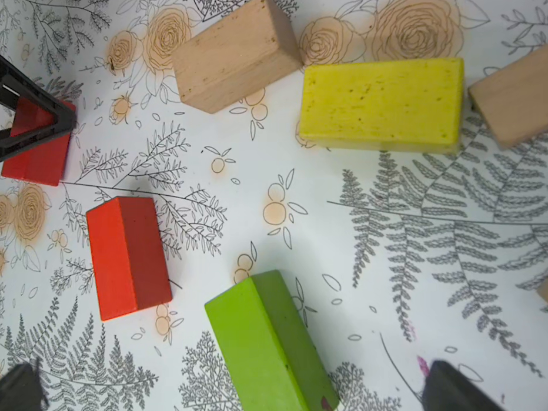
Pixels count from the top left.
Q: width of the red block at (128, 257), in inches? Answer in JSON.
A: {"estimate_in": 1.6}
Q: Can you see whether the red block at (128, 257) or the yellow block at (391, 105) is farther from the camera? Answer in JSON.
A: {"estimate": "red block"}
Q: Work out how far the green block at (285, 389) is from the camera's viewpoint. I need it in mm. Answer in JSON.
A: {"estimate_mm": 161}
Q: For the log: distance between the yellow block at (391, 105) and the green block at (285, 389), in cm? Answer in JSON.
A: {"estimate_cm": 11.4}
